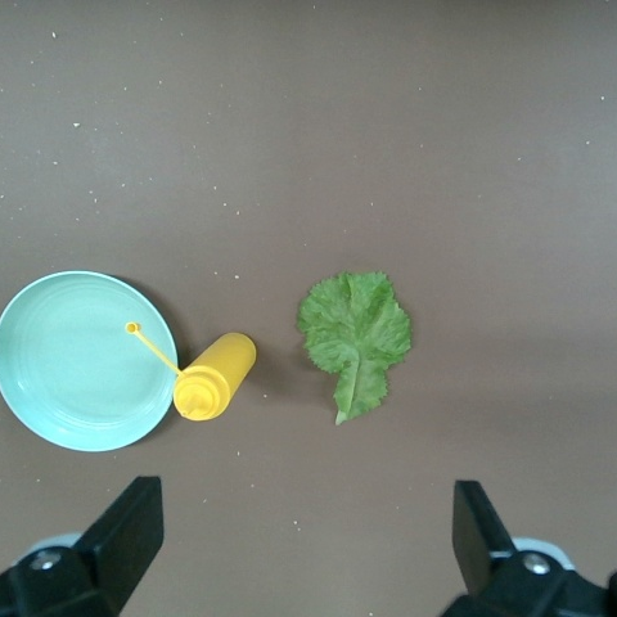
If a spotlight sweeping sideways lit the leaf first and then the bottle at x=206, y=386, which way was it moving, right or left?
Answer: left
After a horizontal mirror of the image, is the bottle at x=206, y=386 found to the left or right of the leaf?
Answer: right
